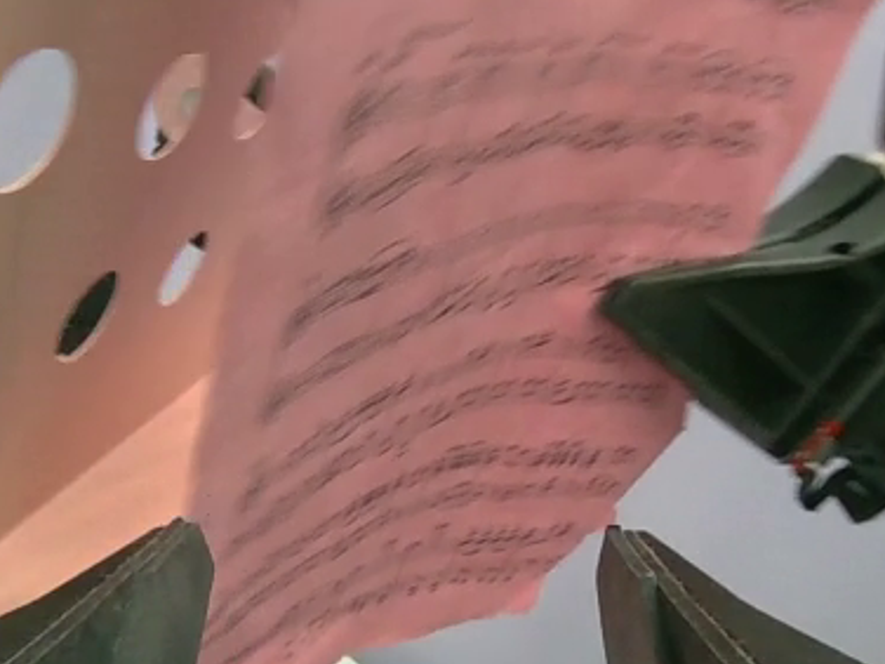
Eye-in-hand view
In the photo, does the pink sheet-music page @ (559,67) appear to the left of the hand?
No.
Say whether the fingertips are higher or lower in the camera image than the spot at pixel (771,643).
Higher.
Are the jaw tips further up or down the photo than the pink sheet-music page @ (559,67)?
Down.
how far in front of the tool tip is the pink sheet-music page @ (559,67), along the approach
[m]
0.114 m.
